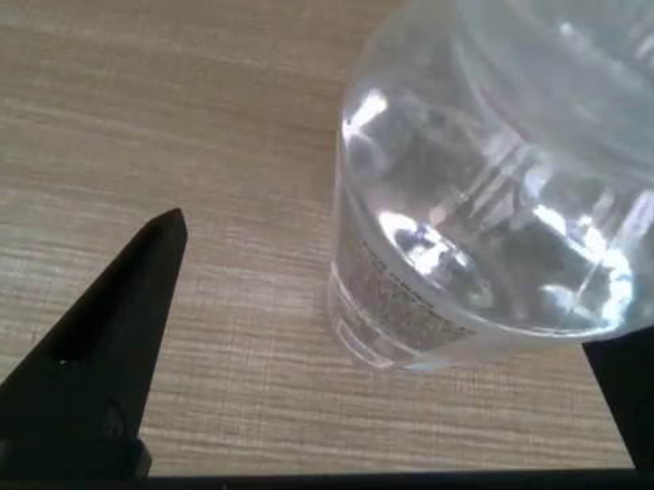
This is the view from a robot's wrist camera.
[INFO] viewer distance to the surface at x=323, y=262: 8 in.
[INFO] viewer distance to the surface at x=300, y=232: 9 in.
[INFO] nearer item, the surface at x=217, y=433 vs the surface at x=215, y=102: The surface at x=217, y=433.
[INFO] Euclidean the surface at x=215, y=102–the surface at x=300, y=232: 3 in.
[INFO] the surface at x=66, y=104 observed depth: 9 in.
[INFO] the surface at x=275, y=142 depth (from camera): 9 in.
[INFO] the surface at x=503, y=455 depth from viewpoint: 8 in.
